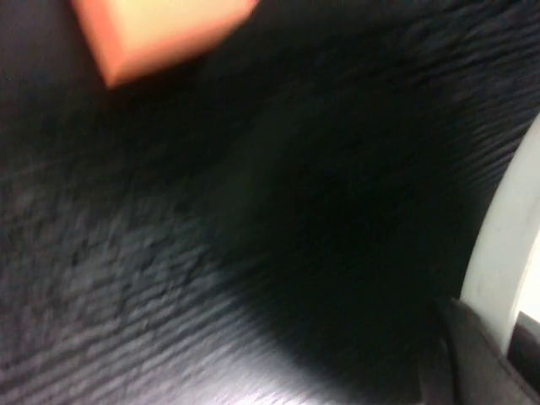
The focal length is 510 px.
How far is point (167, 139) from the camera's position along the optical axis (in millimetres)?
187

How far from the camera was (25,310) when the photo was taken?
0.553 ft

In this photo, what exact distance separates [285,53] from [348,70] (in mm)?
31

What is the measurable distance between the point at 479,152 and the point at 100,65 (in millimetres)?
178

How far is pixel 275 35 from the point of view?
0.668 ft

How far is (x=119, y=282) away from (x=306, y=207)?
3.14 inches

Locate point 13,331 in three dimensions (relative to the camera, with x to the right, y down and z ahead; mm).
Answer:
(-82, 40, 167)

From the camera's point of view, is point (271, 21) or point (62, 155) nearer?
point (62, 155)

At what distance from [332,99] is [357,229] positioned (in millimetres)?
57

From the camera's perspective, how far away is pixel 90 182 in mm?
177

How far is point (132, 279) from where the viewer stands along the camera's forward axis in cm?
18.2

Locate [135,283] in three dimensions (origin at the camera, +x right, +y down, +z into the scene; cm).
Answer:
(-4.7, 2.7, 18.3)

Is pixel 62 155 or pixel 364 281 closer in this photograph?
pixel 62 155

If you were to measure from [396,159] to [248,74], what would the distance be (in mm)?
78

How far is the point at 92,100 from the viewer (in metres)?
0.177

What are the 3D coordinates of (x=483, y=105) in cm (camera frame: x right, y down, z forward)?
(10.6, -5.1, 25.1)

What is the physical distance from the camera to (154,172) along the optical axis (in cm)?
18.5

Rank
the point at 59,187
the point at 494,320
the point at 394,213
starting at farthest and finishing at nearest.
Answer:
the point at 394,213 > the point at 59,187 > the point at 494,320

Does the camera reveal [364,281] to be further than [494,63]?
No

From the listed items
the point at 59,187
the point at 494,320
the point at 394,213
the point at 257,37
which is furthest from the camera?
the point at 394,213

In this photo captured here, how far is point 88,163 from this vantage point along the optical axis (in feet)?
0.578

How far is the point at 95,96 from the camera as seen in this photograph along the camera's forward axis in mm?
177

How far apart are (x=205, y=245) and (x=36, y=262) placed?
58 mm
